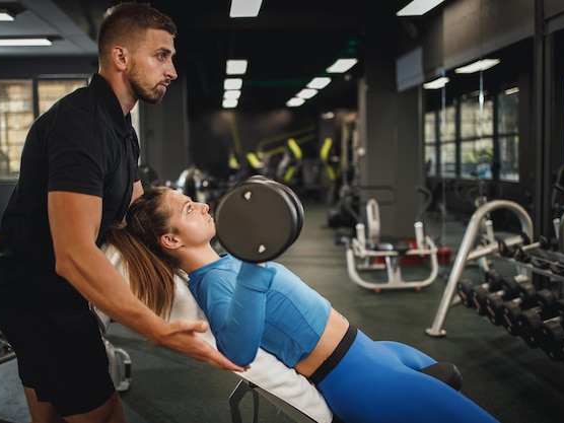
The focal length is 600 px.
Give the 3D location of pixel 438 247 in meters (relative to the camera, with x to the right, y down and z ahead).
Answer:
(1.59, 0.36, 6.11)

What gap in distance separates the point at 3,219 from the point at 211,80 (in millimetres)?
13007

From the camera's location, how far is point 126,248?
4.36 ft

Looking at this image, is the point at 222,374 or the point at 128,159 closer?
the point at 128,159

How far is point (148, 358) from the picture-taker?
3.28m

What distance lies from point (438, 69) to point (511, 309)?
3.28 meters

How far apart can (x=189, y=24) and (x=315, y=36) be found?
2377mm

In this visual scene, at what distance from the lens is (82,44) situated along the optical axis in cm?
727

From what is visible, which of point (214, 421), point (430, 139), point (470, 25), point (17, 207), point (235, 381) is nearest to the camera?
point (17, 207)

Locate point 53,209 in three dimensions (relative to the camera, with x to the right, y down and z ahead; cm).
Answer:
(-42, 0, 109)

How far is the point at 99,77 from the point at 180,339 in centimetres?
59

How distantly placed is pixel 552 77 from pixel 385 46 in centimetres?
334

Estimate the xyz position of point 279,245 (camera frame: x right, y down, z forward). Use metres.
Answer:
(0.00, 0.06, 0.97)

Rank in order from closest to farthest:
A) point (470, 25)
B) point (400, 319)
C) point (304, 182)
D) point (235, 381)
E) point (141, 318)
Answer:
point (141, 318) → point (235, 381) → point (400, 319) → point (470, 25) → point (304, 182)

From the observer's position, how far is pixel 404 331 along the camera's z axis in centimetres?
370

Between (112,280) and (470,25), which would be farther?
(470,25)

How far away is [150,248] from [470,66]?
13.8 feet

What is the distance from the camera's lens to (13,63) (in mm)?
8266

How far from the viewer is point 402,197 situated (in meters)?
6.80

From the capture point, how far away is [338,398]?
4.28 feet

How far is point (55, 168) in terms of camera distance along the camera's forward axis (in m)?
1.11

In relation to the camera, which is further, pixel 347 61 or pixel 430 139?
pixel 347 61

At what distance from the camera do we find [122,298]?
3.49 ft
